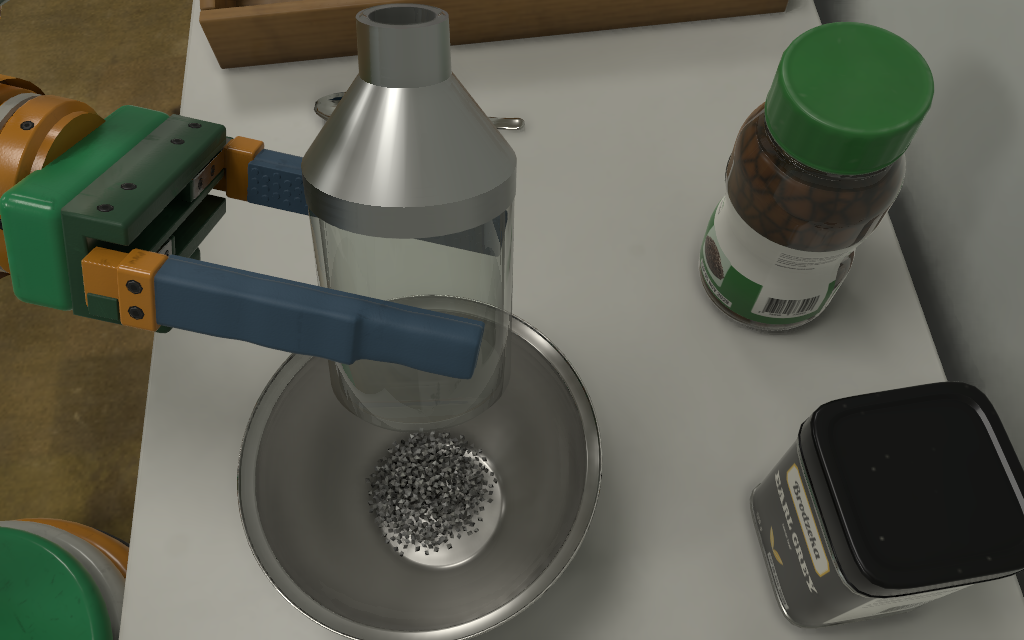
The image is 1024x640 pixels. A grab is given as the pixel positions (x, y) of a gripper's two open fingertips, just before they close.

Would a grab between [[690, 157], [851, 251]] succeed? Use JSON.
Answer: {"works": false, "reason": "misses"}

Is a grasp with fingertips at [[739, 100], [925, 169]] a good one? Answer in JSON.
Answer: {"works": true}

